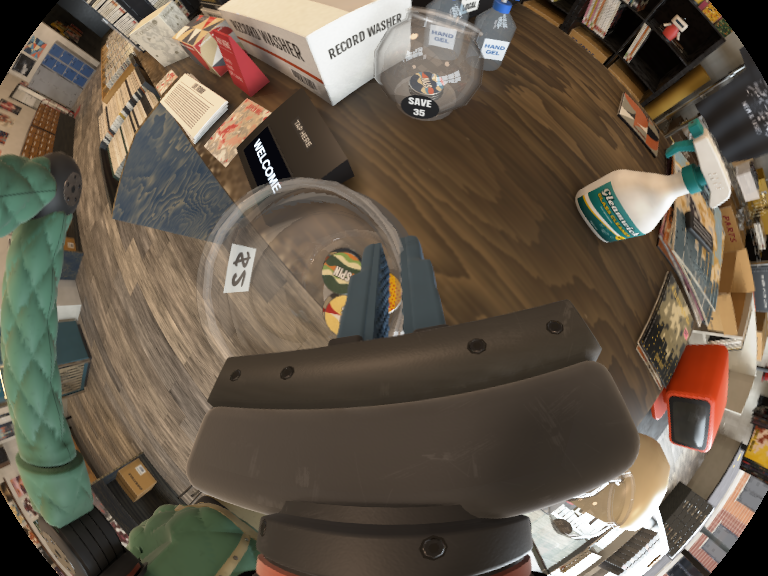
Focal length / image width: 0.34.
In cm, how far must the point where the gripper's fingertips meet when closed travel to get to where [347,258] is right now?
18.8

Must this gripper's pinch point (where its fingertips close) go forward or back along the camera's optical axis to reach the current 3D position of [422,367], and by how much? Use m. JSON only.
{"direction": "back", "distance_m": 0.094}

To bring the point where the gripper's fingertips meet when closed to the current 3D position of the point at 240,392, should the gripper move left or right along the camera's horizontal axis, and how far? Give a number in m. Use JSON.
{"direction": "left", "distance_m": 0.048}

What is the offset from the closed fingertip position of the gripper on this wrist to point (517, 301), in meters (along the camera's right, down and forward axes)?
(0.190, 0.039, 0.197)

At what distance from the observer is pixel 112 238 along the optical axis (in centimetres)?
152.0

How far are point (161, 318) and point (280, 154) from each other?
1.94 m

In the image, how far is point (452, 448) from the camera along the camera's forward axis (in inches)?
1.57

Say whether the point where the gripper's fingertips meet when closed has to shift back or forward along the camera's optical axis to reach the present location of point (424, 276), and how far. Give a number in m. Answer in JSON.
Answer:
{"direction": "back", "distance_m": 0.044}

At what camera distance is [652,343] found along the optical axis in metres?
0.31

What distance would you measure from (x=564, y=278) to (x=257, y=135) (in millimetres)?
544

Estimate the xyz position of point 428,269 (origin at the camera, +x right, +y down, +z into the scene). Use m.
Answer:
(0.019, -0.008, 0.111)

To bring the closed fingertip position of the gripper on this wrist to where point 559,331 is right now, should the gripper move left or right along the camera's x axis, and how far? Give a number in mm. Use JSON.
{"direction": "right", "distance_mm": 36}

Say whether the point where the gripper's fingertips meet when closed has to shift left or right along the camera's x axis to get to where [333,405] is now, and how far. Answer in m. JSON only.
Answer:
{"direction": "left", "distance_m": 0.018}

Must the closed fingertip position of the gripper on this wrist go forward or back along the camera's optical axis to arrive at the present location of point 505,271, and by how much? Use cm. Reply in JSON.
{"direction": "forward", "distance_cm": 19.9}

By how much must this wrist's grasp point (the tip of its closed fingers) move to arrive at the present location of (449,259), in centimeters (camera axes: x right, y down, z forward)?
(8.5, -2.0, 20.4)

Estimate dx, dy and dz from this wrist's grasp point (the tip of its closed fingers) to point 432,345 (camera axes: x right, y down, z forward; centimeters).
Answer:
(0.6, 3.3, -8.9)

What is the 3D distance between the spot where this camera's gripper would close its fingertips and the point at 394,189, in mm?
242

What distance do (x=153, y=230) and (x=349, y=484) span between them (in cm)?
237.0

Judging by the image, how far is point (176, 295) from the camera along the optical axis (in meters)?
1.45

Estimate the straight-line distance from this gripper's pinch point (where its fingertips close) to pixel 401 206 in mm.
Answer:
230
